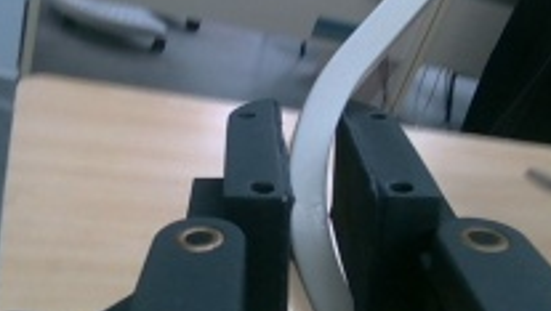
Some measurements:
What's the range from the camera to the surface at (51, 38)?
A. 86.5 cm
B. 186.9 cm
B

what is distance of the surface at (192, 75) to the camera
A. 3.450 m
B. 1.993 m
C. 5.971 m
B

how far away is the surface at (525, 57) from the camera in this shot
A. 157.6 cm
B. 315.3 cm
A

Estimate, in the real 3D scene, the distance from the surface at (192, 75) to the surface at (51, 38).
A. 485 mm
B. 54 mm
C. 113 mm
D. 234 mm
A

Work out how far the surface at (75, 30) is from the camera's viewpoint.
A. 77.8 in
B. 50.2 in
A

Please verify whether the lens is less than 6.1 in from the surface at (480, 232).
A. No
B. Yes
B

